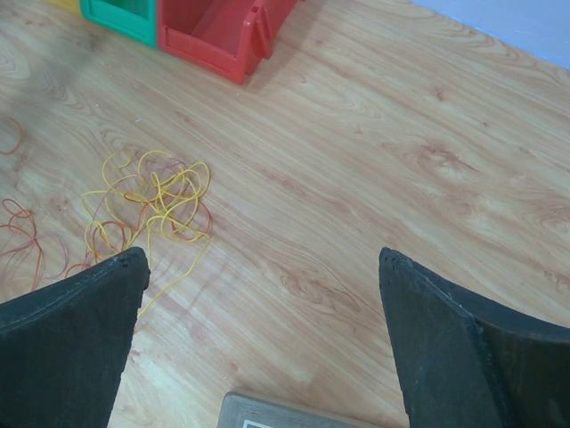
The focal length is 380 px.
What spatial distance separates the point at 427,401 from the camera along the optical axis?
0.100 meters

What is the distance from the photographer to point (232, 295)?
1.286 ft

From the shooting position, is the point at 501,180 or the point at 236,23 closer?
the point at 501,180

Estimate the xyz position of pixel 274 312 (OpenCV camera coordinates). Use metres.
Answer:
(-0.011, 0.098, 0.382)

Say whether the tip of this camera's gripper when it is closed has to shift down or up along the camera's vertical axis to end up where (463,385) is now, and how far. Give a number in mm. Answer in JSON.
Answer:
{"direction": "down", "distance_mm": 19}

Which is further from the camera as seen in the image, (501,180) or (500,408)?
(501,180)

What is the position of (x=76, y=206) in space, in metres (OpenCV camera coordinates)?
(-0.247, -0.009, 0.442)

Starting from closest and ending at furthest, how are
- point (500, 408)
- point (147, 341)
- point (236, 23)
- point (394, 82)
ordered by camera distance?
1. point (500, 408)
2. point (147, 341)
3. point (394, 82)
4. point (236, 23)

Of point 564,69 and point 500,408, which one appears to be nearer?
point 500,408

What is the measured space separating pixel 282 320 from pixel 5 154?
1.345 feet

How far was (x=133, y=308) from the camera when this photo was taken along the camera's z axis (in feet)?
0.437

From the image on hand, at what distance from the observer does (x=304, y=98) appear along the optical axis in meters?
0.435

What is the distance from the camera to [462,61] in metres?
0.419

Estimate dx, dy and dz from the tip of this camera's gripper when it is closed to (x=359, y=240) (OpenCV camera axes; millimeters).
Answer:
(85, 9, 239)

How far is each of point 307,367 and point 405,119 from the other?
274mm

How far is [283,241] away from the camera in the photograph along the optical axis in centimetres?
39.8

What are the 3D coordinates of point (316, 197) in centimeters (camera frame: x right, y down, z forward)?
(3.3, -1.7, 40.5)

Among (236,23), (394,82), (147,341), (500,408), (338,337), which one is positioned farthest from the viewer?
(236,23)

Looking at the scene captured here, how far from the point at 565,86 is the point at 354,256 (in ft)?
0.915

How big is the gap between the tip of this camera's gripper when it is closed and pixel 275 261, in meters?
0.247

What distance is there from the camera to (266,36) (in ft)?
1.367

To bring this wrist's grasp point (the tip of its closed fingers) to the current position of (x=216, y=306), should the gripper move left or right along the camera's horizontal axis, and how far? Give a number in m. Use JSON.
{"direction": "left", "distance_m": 0.060}

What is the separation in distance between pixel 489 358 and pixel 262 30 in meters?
0.400

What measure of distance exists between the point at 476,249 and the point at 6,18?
683 mm

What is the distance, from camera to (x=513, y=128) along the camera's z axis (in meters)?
0.393

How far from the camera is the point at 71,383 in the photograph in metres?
0.094

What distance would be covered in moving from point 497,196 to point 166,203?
345 millimetres
